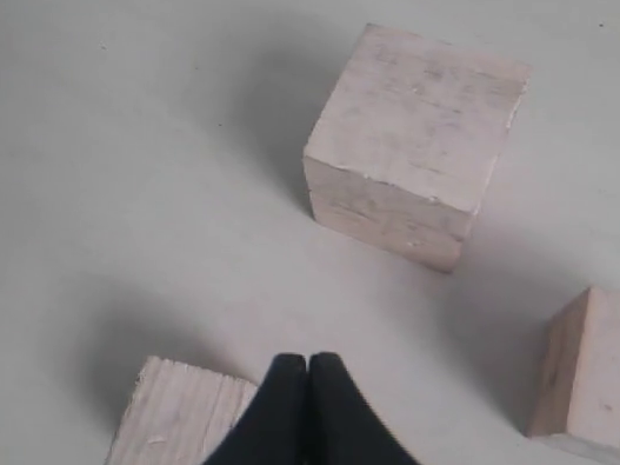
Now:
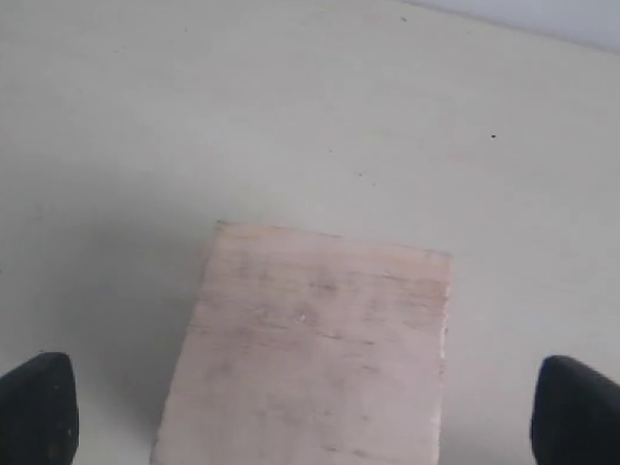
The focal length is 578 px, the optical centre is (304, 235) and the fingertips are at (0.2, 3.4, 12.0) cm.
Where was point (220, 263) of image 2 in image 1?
[364, 49]
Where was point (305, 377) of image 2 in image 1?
[408, 124]
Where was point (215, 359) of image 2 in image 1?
[351, 105]
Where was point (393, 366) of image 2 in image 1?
[471, 126]
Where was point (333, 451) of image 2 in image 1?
[418, 167]
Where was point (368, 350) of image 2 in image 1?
[455, 115]
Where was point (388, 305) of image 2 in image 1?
[477, 91]
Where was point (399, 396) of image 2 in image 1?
[470, 144]
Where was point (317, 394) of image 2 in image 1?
[415, 134]
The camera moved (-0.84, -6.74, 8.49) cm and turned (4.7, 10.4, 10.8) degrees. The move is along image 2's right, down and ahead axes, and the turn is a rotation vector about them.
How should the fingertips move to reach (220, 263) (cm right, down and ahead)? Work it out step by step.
Match in image 1: (364, 49)
Lens distortion: small
Corrected for the turn = (364, 49) rotated by (-4.7, -10.4, -10.8) degrees = (228, 102)
Parallax in y = 102 - 263 = -161 px
Pixels from centre = 102 - 235 = -133 px
Depth = (focal length * move down - pixels from centre * move ahead) / parallax = (578 * (-6.74) - (-133) * 8.49) / (-161) = (-3895.72 - (-1129.17)) / (-161) = -2766.55 / (-161) = 17.2 cm
Right of the camera = (x - centre x) * depth / focal length = (220 - 304) * 17.2 / 578 = -2.5 cm
Down from the camera = (y - centre y) * depth / focal length = (263 - 235) * 17.2 / 578 = 0.8 cm
From the fingertips = (right, down, depth) - fingertips = (-2.5, 0.8, 17.2) - (0.2, 3.4, 12.0) = (-2.7, -2.6, 5.2) cm
Between the fingers? no
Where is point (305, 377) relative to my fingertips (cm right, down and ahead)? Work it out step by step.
Match in image 1: (408, 124)
Lens distortion: small
Corrected for the turn = (408, 124) rotated by (-4.7, -10.4, -10.8) degrees = (284, 166)
Parallax in y = 166 - 377 = -211 px
Pixels from centre = 166 - 235 = -69 px
Depth = (focal length * move down - pixels from centre * move ahead) / parallax = (578 * (-6.74) - (-69) * 8.49) / (-211) = (-3895.72 - (-585.81)) / (-211) = -3309.91 / (-211) = 15.7 cm
Right of the camera = (x - centre x) * depth / focal length = (305 - 304) * 15.7 / 578 = 0.0 cm
Down from the camera = (y - centre y) * depth / focal length = (377 - 235) * 15.7 / 578 = 3.9 cm
From the fingertips = (right, down, depth) - fingertips = (0.0, 3.9, 15.7) - (0.2, 3.4, 12.0) = (-0.2, 0.5, 3.7) cm
Between the fingers? no
